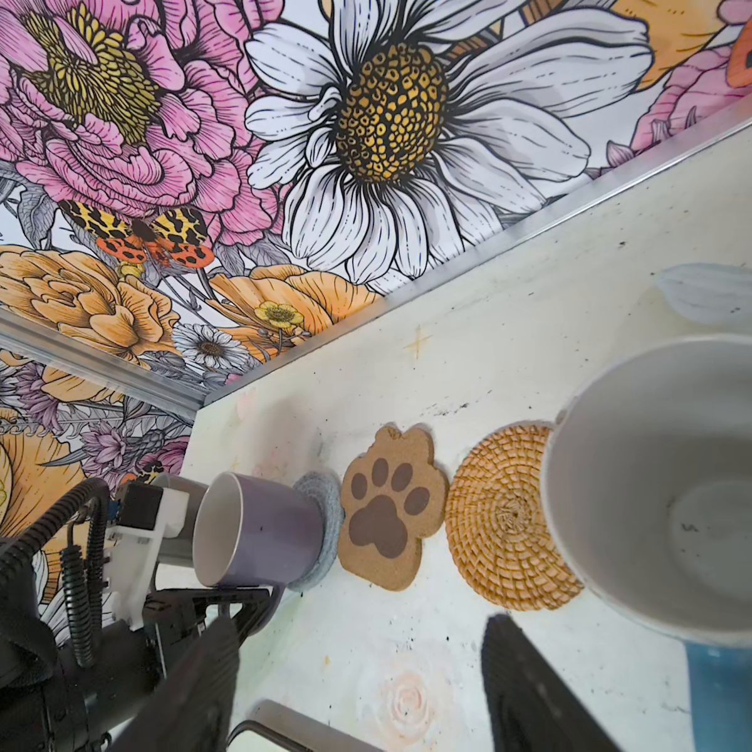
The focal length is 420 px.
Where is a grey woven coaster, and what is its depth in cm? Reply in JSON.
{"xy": [326, 514], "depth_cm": 40.0}
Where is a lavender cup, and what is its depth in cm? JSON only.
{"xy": [257, 527], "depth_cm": 33.5}
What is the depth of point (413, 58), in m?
0.281
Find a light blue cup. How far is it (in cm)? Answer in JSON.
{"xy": [727, 481], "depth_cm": 18.5}
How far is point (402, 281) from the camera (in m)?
0.474
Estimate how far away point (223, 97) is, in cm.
31.9
